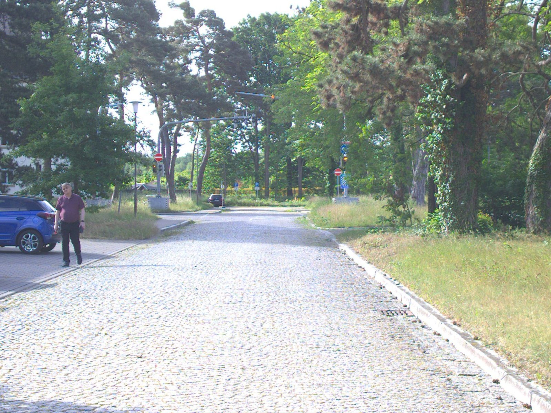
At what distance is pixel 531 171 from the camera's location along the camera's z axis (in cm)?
3469

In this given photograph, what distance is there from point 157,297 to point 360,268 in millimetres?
8573

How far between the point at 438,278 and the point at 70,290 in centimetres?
580

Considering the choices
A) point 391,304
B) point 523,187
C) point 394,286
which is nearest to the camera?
point 391,304

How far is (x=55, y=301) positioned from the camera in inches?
675

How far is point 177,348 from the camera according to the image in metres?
11.7

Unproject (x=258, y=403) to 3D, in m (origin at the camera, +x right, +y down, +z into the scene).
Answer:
(-0.13, 1.44, 8.66)

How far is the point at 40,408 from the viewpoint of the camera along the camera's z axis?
8.42m

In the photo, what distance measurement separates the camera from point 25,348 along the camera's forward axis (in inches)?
469

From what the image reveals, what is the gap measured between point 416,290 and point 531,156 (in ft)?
56.4

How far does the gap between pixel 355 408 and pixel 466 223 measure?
61.6 feet

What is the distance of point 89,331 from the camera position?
13.2 m

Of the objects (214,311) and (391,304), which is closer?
(214,311)

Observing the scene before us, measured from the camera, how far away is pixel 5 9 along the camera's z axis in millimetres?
47173

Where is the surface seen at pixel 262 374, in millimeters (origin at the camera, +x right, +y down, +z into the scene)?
(-112, 1420, 10039)

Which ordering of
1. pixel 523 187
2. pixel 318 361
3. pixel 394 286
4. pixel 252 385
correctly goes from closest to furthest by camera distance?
pixel 252 385 → pixel 318 361 → pixel 394 286 → pixel 523 187

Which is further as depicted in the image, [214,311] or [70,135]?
[70,135]

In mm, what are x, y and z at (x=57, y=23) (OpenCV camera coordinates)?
(-9240, -7725, 49936)

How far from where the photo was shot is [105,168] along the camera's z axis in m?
41.6

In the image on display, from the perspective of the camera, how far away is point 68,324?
14.1 meters

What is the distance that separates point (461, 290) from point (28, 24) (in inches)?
1381

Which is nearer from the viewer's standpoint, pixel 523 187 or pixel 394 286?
pixel 394 286

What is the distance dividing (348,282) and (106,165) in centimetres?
2164
